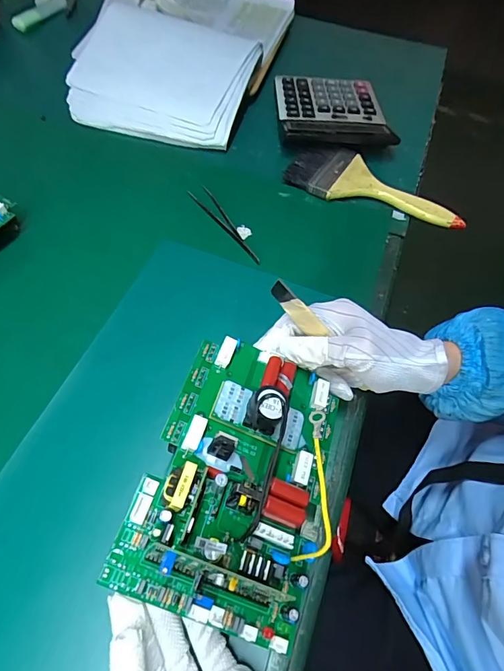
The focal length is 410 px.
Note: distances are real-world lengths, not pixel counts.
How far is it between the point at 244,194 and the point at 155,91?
0.674 feet

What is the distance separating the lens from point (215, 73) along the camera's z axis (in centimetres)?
55.4

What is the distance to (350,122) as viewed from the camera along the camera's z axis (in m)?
0.56

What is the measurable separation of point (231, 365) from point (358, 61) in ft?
2.61

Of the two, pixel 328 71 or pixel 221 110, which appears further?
pixel 328 71

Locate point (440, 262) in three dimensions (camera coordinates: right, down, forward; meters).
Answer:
(0.591, -0.228, 1.312)

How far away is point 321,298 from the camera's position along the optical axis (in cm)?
42.4

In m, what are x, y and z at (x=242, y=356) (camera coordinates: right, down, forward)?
(-0.008, 0.016, 0.322)

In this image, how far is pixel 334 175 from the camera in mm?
505

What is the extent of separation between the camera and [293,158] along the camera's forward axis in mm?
518

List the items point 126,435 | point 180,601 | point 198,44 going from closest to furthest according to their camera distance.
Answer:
point 180,601 → point 126,435 → point 198,44

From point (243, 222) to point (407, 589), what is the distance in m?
0.41

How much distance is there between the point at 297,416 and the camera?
30.5cm

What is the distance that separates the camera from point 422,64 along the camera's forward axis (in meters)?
0.78

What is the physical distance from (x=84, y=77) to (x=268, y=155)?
10.59 inches

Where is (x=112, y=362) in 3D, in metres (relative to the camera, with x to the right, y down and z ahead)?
(-0.129, 0.025, 0.382)

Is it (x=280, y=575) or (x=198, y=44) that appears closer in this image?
(x=280, y=575)

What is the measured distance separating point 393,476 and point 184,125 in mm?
491

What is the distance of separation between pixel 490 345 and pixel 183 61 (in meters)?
0.52

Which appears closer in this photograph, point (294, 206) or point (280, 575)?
point (280, 575)

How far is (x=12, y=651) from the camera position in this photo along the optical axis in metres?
0.26

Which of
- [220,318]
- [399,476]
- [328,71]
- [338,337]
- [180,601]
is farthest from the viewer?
[328,71]

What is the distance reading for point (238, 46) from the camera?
0.56 meters
